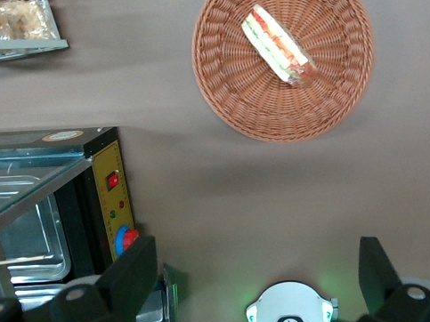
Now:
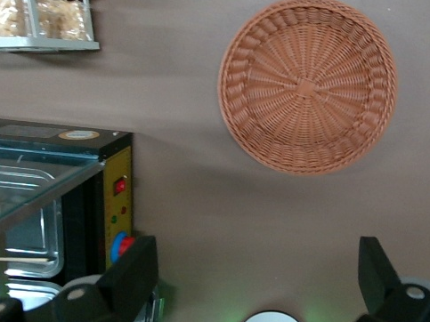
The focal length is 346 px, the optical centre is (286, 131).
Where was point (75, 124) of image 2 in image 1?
[58, 127]
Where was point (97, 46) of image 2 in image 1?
[65, 44]
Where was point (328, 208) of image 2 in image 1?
[325, 172]
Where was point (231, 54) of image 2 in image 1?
[201, 30]
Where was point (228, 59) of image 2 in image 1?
[198, 36]
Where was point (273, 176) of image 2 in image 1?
[265, 149]
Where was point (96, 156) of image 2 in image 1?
[81, 153]
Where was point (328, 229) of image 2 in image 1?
[327, 193]
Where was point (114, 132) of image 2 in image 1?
[98, 129]
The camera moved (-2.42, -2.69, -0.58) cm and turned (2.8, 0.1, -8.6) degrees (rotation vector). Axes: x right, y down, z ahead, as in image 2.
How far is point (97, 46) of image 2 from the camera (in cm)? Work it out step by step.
Match in image 1: (65, 44)
Lens distortion: small
Corrected for the turn = (65, 44) rotated by (-2.8, -0.1, 8.6) degrees = (81, 30)
Parallax in x = 81 − 97 = -16 px
Pixels from centre = 81 − 286 = -205 px
Depth = (focal length × move right − pixels from centre × move ahead) / parallax = (346 × (-2.42) − (-205) × (-0.58)) / (-16) = (-837.32 − 118.9) / (-16) = -956.22 / (-16) = 59.8 cm
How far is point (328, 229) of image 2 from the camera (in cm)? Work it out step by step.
Match in image 1: (327, 193)
Lens distortion: small
Corrected for the turn = (327, 193) rotated by (-2.8, -0.1, 8.6) degrees = (316, 216)
Parallax in y = 216 − 229 = -13 px
Pixels from centre = 216 − 131 = 85 px
Depth = (focal length × move down − pixels from centre × move ahead) / parallax = (346 × (-2.69) − 85 × (-0.58)) / (-13) = (-930.74 − (-49.3)) / (-13) = -881.44 / (-13) = 67.8 cm
